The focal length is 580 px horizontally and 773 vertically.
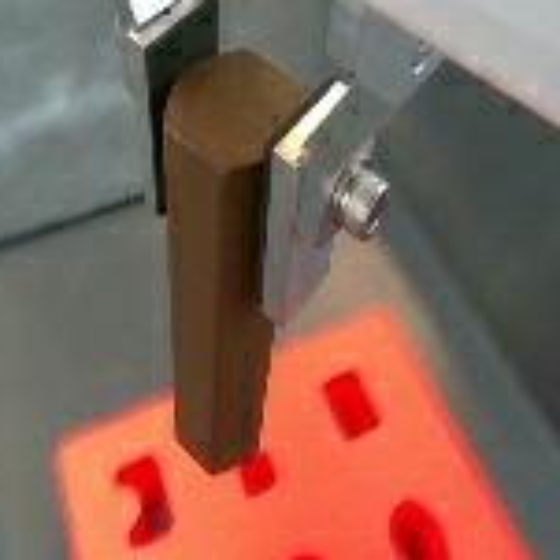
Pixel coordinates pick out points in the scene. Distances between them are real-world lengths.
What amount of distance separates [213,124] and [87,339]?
358 mm

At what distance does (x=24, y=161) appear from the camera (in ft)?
1.638

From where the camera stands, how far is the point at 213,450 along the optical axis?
181 millimetres

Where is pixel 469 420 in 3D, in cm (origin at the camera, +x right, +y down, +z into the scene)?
(13.3, 7.6, 42.6)

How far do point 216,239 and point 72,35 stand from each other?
44.5cm

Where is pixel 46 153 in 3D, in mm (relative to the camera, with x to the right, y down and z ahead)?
(-210, -86, 505)

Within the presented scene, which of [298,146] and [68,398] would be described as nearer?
[298,146]

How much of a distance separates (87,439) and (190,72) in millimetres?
258

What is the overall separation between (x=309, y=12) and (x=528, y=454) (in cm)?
35.1

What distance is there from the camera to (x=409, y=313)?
47.7cm

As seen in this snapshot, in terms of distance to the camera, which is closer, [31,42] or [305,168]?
[305,168]

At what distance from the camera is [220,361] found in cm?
15.6

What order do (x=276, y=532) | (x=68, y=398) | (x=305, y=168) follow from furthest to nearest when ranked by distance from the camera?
(x=68, y=398) > (x=276, y=532) > (x=305, y=168)

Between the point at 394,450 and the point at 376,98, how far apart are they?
263mm

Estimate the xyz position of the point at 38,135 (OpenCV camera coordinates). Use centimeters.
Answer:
(-21.5, -9.8, 50.3)

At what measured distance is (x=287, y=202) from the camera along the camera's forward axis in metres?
0.119

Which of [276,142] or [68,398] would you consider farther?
[68,398]

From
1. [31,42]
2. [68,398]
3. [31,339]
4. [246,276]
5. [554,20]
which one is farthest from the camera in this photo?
[31,42]

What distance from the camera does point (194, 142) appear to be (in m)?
0.120

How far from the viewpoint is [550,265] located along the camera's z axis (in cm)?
40.7

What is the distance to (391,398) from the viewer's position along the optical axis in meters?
0.370

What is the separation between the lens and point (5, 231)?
49.6cm
